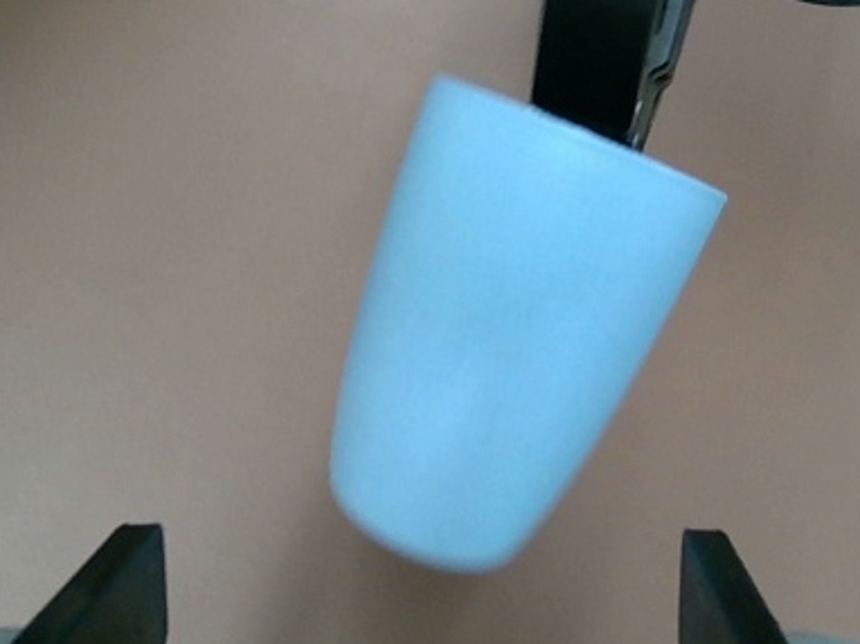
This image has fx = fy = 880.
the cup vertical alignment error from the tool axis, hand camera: Up: 5 centimetres.
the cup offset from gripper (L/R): Right: 2 centimetres.
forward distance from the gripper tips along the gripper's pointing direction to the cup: 5 centimetres.
